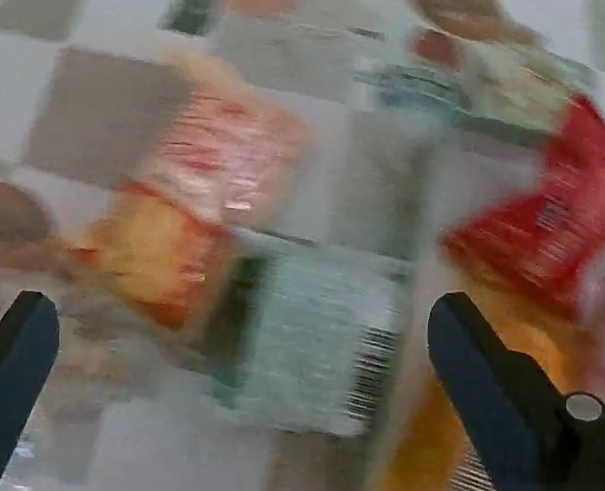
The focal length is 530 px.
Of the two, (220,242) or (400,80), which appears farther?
(400,80)

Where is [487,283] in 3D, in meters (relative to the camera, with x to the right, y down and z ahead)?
(0.072, 0.017, 0.199)

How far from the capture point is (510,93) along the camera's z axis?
0.239m

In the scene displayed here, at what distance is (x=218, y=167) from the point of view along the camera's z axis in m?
0.176

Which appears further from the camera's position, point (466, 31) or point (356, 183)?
point (466, 31)

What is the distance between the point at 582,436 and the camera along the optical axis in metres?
0.073

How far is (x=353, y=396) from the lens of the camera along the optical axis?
7.06 inches

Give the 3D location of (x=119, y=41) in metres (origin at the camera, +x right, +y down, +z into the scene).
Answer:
(-0.082, -0.091, 0.217)

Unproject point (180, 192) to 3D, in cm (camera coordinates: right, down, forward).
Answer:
(-4.0, -1.7, 17.3)

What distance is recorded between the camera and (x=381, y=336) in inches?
7.19

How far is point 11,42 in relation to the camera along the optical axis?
21.0 cm

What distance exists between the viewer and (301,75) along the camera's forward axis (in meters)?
0.225

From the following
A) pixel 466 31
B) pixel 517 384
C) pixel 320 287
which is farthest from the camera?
pixel 466 31

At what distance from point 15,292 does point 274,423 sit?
115 mm

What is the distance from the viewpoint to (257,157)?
181 mm

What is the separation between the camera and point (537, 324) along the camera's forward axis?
0.185 meters

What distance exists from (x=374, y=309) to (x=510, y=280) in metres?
0.058

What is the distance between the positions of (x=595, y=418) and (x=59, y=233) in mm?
195

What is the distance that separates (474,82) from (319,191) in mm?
95

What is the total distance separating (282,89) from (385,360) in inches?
4.77

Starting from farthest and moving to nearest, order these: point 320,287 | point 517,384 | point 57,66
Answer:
1. point 57,66
2. point 320,287
3. point 517,384

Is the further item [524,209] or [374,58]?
[374,58]

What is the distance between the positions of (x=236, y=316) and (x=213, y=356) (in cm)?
2.7
